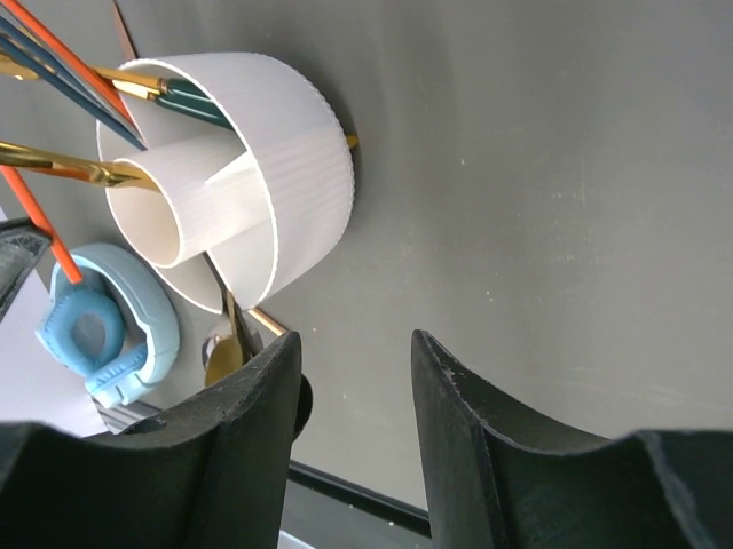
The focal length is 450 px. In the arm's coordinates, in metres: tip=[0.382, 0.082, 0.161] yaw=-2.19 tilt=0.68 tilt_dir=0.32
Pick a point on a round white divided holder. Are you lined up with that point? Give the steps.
Round white divided holder: at (286, 154)
Going straight down, the gripper lands at: (496, 214)
Error right in the picture ≈ -0.087 m
Error up in the picture ≈ 0.036 m
Picture right, in the arm's axes = (cos(yaw), sin(yaw)) = (cos(-2.19), sin(-2.19)) = (-0.580, -0.814)
Picture up, in the arm's axes = (-sin(yaw), cos(yaw)) = (0.814, -0.580)
Move = error right × picture right + error up × picture up = -0.087 × (-0.580, -0.814) + 0.036 × (0.814, -0.580) = (0.080, 0.050) m
Target = tip + move = (0.382, 0.082) + (0.080, 0.050) = (0.462, 0.132) m
Distance to move = √(0.080² + 0.050²) = 0.094 m
Lined up (within 0.02 m)? 0.094 ≥ 0.02, so no
